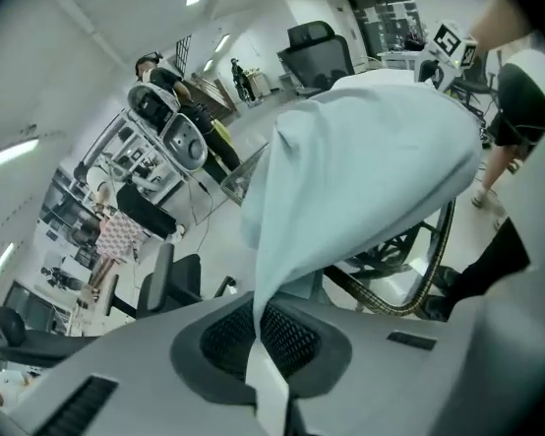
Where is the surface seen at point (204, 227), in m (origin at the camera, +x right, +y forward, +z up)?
(-0.794, 1.612, -0.115)

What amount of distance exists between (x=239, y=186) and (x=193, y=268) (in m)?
0.458

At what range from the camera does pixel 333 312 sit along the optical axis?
0.239 feet

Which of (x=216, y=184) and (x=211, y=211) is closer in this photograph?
(x=211, y=211)

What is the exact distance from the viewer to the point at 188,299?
0.466 m

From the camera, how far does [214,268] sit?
3.978 feet

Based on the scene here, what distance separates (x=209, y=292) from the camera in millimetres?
1083

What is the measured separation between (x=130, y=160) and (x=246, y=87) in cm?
369.9

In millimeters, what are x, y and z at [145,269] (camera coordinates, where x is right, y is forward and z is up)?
(-1857, 1661, -763)

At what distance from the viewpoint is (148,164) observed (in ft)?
9.412

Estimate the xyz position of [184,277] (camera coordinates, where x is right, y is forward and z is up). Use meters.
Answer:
(-0.404, 0.589, -0.277)

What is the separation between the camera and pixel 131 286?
1.571 metres

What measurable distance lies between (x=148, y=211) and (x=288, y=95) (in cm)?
435.2

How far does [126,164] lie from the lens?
7.008 ft

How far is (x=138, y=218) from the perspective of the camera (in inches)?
50.89

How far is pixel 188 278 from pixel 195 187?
2.266m

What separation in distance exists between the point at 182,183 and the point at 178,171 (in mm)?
280

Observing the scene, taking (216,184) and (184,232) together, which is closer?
(184,232)

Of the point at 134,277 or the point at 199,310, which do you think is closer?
the point at 199,310

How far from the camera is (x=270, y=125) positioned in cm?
264.6

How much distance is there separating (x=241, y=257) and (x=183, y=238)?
1.000 m
